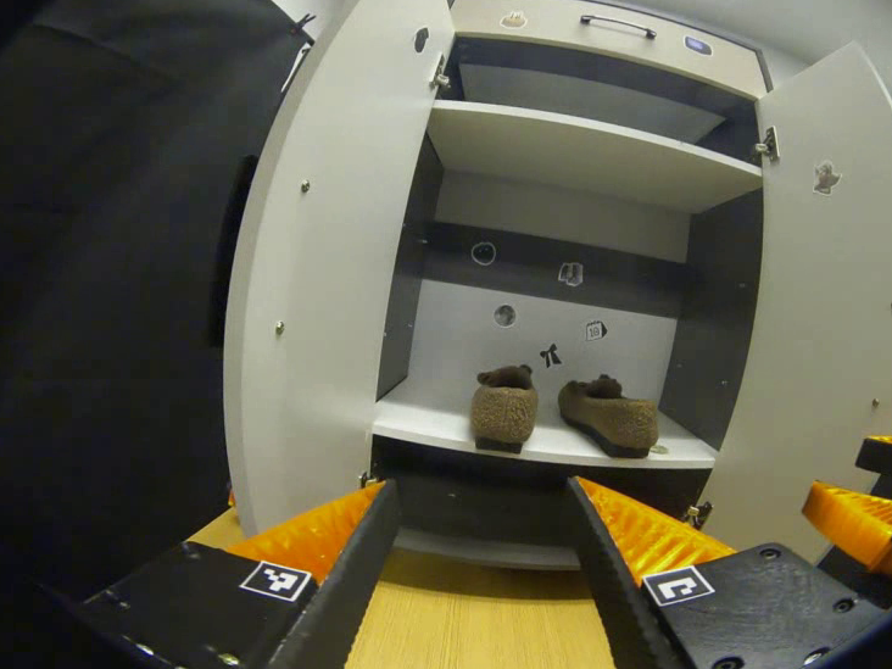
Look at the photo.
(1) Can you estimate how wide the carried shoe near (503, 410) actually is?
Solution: 74 mm or so.
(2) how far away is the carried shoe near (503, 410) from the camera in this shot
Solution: Maybe 415 mm.
